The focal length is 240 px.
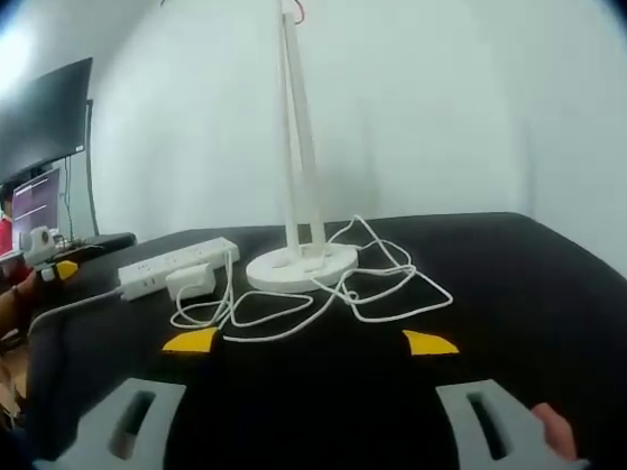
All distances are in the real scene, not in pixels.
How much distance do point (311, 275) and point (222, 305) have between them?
9.8 centimetres

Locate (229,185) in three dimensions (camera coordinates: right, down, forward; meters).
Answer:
(-0.287, -0.167, 0.762)

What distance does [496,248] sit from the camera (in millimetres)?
249

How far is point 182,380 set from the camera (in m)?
0.065

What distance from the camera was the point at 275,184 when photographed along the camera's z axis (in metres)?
0.682

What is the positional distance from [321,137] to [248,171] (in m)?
0.266

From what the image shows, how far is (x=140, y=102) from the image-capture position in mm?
950

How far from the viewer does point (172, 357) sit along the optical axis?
0.077 meters

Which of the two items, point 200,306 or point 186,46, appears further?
point 186,46

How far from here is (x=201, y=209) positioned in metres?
0.854

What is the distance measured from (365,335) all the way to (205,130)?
875 millimetres

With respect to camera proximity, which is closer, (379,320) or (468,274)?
(379,320)

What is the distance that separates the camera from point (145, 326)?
0.177m

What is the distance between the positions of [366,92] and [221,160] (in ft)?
1.724

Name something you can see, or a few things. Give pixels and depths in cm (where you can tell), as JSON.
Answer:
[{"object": "lamp", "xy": [297, 132], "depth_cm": 28.1}, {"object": "plug", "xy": [192, 279], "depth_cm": 23.6}, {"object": "dark monitor", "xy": [42, 121]}, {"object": "power strip", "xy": [178, 259], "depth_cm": 31.7}]

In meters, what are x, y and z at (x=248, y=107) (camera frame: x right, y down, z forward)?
(-0.208, -0.406, 0.657)

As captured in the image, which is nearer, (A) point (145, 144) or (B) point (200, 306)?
(B) point (200, 306)

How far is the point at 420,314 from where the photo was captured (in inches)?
6.41
